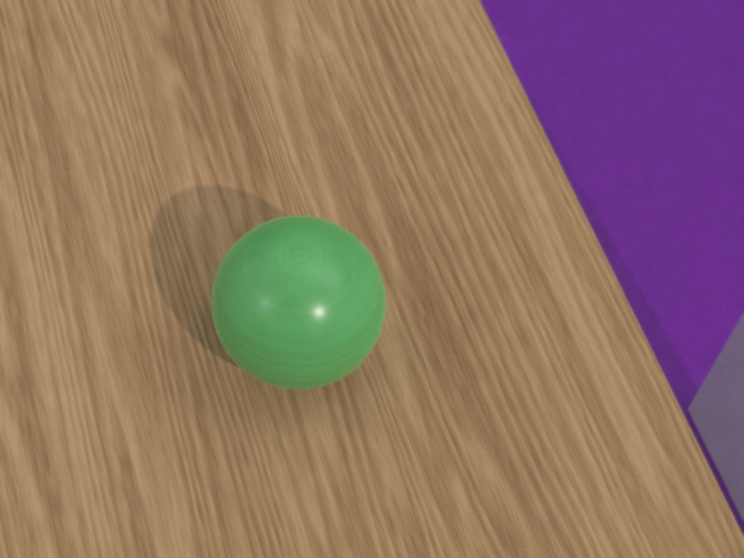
The camera depth at the ball at (298, 302) is 40.7 cm.
Of the spot at (389, 472) and the spot at (384, 76), the lower depth value goes to the spot at (389, 472).
Along the camera's viewing axis, the spot at (365, 318) is 41.8 cm out.
The range from the camera to the spot at (281, 328) is 40.8 cm.
The spot at (384, 76) and the ball at (298, 302) are 15.1 cm apart.
A straight line from the spot at (505, 368) to the spot at (365, 318) would be 6.6 cm long.
A straight line from the spot at (389, 472) to the spot at (281, 328) would be 6.5 cm long.
